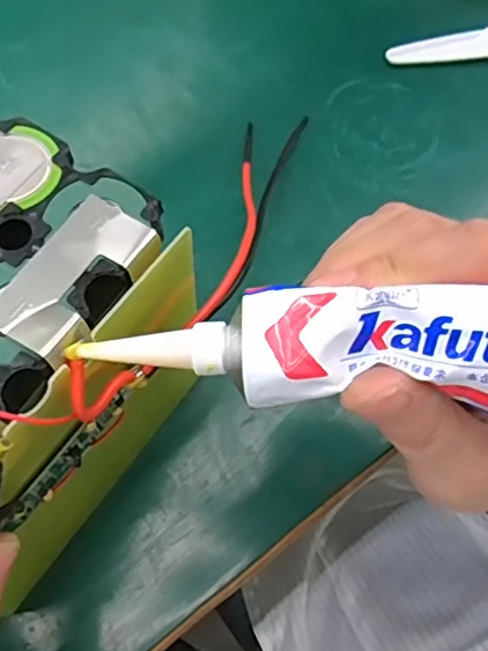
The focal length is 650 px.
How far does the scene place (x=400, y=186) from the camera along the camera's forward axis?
1.223 ft

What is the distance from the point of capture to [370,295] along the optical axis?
0.155 meters

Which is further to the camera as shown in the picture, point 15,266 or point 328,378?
point 15,266

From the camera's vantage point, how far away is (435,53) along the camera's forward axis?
1.328ft

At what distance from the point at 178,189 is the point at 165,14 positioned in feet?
0.437

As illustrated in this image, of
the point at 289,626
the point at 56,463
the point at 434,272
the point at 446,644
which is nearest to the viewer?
the point at 434,272

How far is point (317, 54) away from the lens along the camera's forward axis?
15.98 inches

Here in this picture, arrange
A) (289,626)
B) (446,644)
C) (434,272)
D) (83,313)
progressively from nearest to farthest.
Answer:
(434,272) < (83,313) < (446,644) < (289,626)

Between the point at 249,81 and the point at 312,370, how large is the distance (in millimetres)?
293

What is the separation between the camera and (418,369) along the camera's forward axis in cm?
15.5

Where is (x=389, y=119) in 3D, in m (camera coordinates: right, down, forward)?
(0.086, -0.123, 0.386)

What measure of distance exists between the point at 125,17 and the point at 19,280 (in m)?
0.288

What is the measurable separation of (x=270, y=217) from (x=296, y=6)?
165 millimetres

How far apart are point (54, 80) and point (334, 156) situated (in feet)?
0.572

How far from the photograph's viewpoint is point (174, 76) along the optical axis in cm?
39.7

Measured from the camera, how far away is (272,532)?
0.300 metres

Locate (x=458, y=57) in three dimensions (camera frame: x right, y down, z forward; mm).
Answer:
(134, -168, 405)

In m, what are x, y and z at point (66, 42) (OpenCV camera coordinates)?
(-0.110, -0.175, 0.397)

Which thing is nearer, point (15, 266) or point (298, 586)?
point (15, 266)

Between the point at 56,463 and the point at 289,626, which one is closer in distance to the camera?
the point at 56,463

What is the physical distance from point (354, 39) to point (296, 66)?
0.043 meters

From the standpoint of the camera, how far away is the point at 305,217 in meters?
0.360

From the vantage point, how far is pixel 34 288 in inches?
7.34
